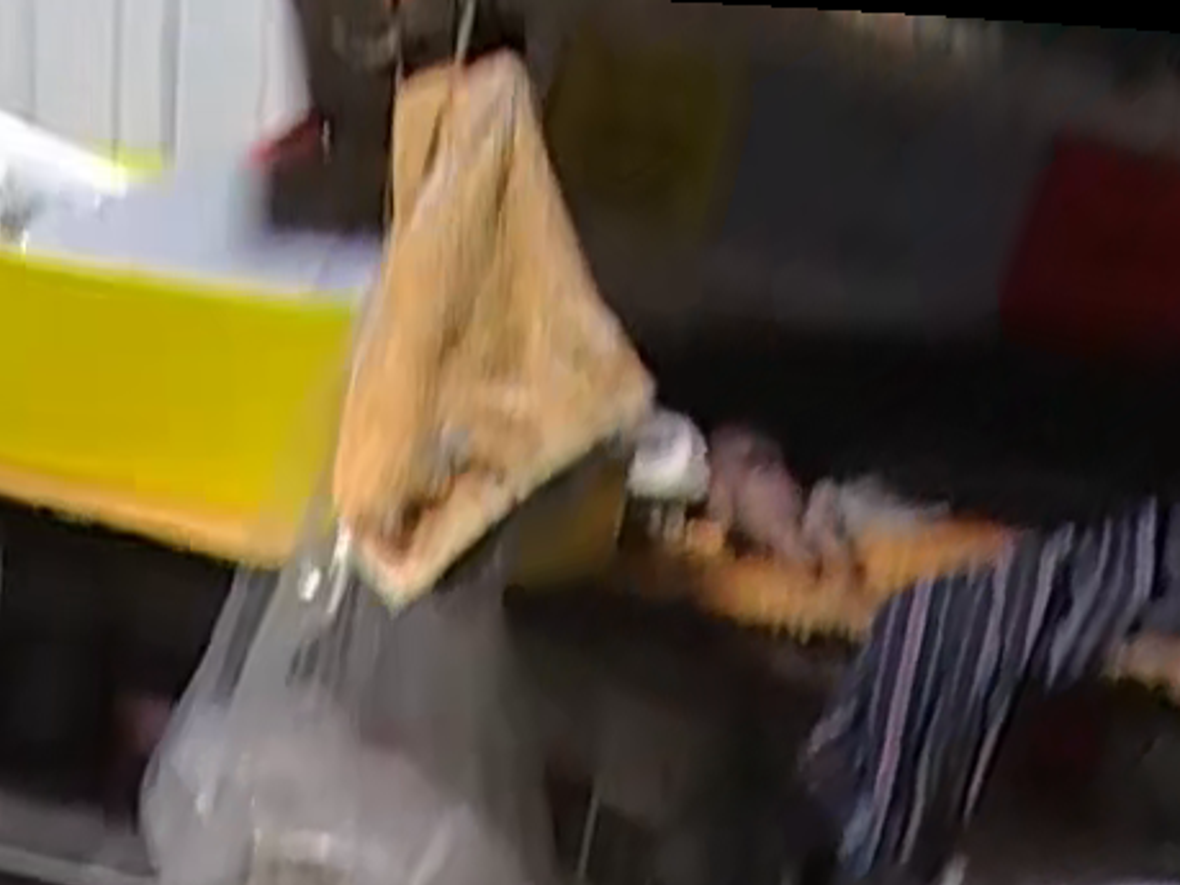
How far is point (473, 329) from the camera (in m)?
0.658
